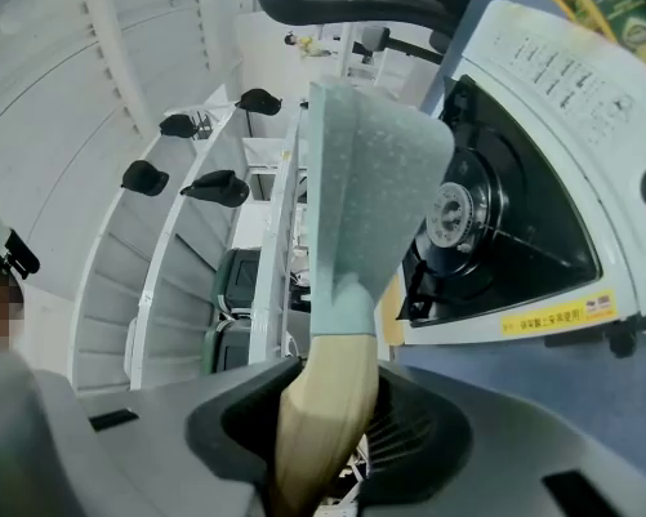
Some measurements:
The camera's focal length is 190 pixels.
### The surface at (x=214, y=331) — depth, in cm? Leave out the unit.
63.3

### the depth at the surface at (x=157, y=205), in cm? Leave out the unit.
104.3

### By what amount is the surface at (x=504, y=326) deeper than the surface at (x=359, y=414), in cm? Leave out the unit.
4.2

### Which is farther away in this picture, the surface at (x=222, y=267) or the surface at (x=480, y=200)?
surface at (x=222, y=267)

